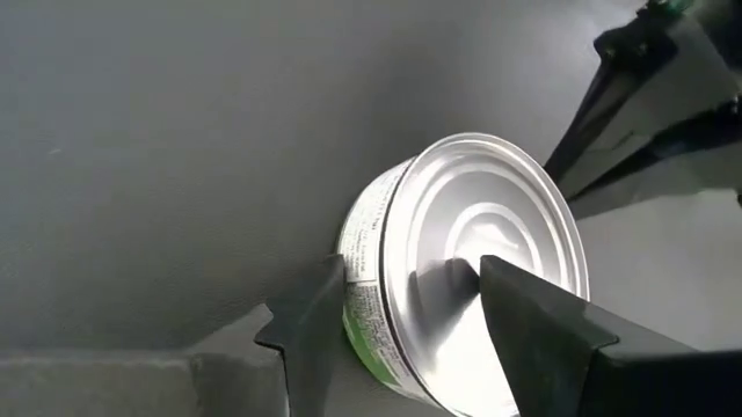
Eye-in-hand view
Find the gripper displacement, left-right and up-down in the camera view, that aligns it with the lid at 487,232. Answer: Shift 2.4 centimeters right and 1.1 centimeters up.
How far does the hand need to go straight ahead to be even with the lid at 487,232? Answer: 0.9 centimeters ahead.
